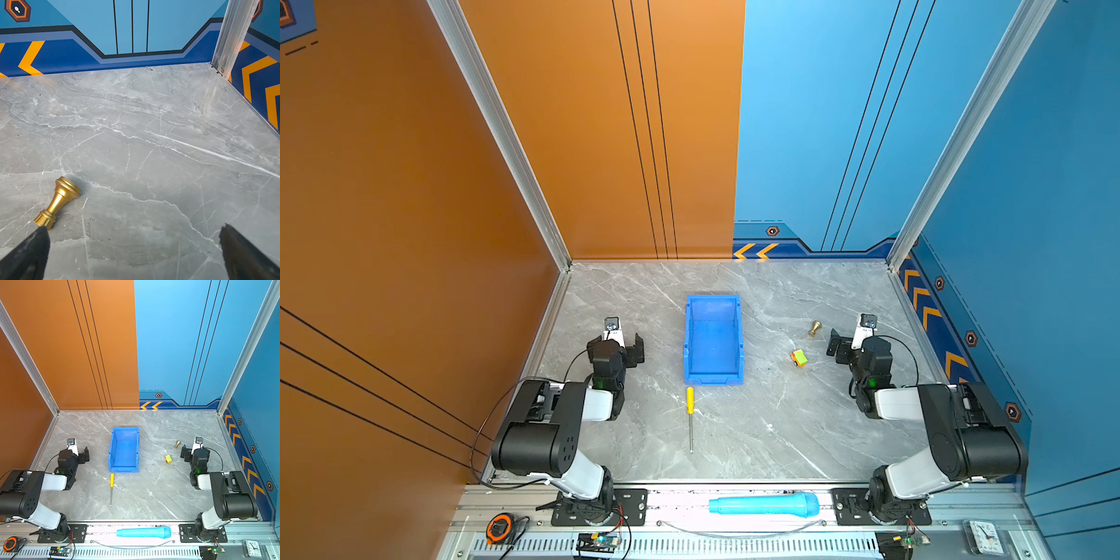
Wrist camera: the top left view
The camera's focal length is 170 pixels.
**Find out if the brass knob near (58,202) is farther than 26 cm from the camera**
no

**How far away does pixel (27,62) sit from the point where this was shot in cm?**
Estimated at 39.3 cm.

**How far does the camera sit from pixel (66,116) in cm?**
28.6 cm.

